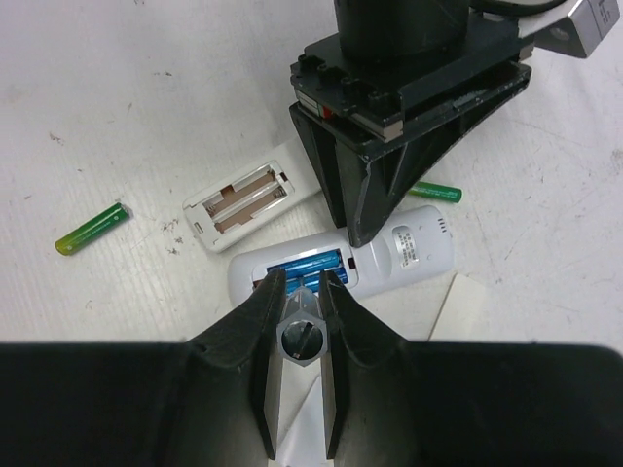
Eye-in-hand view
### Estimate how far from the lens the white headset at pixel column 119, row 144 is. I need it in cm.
white headset not found

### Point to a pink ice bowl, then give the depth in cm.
no pink ice bowl in this image

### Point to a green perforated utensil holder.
not visible

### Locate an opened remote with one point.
column 414, row 255

